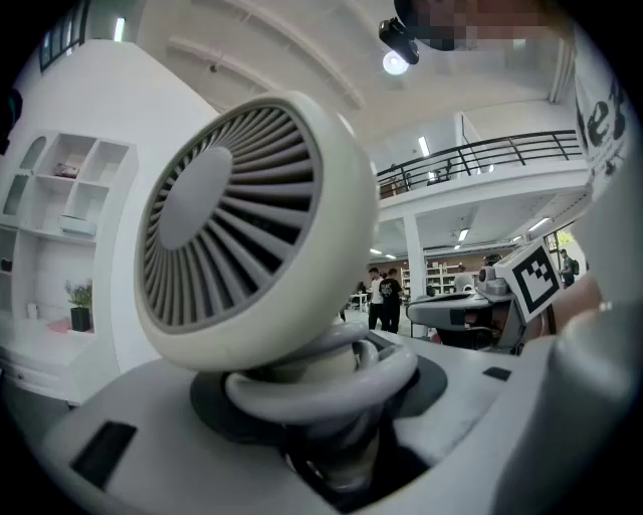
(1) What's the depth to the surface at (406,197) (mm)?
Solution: 2743 millimeters.
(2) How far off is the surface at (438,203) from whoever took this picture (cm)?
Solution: 245.7 centimeters.
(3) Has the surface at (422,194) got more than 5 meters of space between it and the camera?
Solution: Nope.
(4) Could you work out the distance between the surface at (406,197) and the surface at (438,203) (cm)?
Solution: 65.7 centimeters.
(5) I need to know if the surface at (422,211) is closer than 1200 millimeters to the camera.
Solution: Nope.
